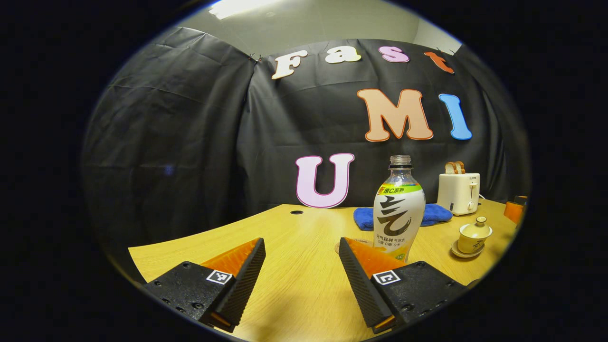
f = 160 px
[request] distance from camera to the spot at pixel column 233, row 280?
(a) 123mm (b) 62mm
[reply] (b) 62mm
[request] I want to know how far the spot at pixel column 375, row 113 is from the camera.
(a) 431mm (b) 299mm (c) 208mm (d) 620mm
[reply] (d) 620mm
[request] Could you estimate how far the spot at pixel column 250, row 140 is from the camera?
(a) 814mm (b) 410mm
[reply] (a) 814mm
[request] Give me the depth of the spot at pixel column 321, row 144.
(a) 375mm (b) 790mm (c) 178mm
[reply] (b) 790mm
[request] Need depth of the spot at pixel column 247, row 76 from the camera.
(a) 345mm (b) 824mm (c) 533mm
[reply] (b) 824mm
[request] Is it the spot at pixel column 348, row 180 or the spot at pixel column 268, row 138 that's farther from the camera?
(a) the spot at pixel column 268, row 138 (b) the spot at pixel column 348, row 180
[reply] (a) the spot at pixel column 268, row 138
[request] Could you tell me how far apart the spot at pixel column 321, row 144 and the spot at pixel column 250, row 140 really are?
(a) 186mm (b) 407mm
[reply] (b) 407mm
